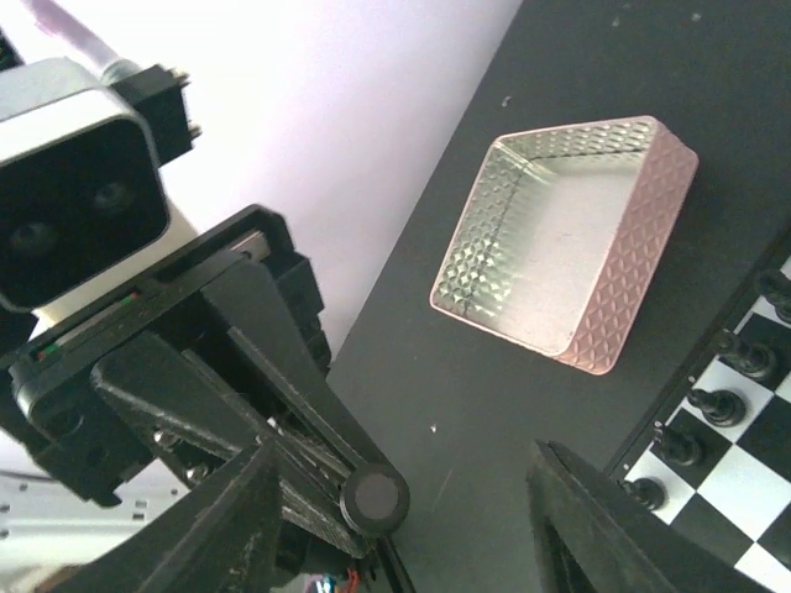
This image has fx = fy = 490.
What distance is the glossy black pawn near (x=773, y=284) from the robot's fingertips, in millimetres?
About 214 mm.
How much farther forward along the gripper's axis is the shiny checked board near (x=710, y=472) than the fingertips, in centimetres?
About 11.4 cm.
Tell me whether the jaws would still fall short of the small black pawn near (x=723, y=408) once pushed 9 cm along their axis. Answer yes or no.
Yes.
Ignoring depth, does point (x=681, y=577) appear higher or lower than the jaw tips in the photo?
Lower.
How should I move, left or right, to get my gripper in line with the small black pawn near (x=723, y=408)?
Right.
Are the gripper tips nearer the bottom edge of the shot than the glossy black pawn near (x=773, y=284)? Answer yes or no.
Yes.
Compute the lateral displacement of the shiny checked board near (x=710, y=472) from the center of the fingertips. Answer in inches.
Right 6.3 in.
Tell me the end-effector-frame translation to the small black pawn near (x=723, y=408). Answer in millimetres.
Right 163 mm, down 84 mm, forward 125 mm.
